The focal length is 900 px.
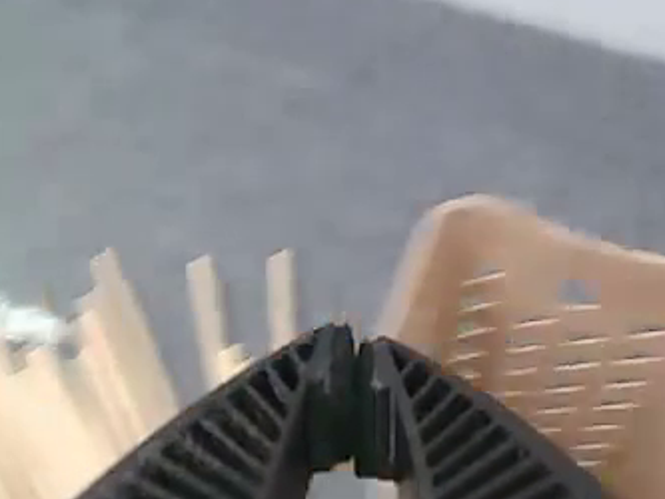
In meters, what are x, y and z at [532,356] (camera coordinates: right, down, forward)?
(0.063, 0.034, 0.283)

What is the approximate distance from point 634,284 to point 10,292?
0.269 meters

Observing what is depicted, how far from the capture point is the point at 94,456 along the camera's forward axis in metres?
0.359

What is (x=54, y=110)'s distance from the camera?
458mm

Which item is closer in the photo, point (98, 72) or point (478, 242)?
point (478, 242)

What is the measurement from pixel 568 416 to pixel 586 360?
0.033 meters

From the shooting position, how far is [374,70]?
0.472 m

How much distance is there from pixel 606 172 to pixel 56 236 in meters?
0.257

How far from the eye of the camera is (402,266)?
15.82 inches

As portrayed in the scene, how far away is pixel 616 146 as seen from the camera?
0.439 m

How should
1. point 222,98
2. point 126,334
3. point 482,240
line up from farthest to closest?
point 222,98 → point 126,334 → point 482,240

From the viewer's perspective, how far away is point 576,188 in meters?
0.424

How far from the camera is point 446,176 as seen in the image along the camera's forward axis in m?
0.429

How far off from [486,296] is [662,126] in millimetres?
229

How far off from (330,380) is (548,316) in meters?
0.160

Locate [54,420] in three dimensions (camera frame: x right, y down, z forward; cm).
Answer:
(-10.6, 6.5, 36.7)

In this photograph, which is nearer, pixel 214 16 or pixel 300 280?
pixel 300 280

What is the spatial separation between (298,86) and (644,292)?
265 mm

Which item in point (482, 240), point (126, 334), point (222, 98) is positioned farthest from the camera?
point (222, 98)

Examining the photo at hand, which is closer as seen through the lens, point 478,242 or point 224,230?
point 478,242

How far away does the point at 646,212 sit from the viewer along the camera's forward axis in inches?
16.35

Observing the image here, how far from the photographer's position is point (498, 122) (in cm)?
44.9

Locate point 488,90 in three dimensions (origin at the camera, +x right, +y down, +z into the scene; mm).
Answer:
(81, -83, 462)
